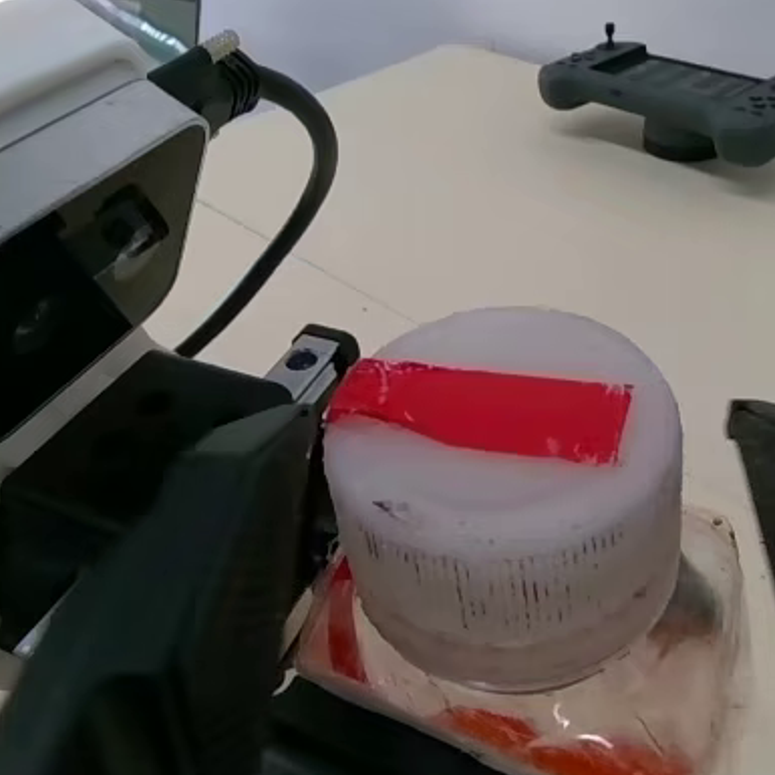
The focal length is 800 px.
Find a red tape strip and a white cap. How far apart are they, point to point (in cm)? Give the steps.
Red tape strip: at (526, 415), depth ≈ 9.5 cm
White cap: at (508, 570), depth ≈ 8.4 cm
Gap in the image plane ≈ 1.6 cm
Depth gap = 9.5 - 8.4 = 1.1 cm
Total distance = √(gap in the image plane² + depth gap²) = √(1.6² + 1.1²) = 1.9 cm
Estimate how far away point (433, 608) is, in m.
0.090
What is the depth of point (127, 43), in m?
0.105
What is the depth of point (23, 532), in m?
0.118
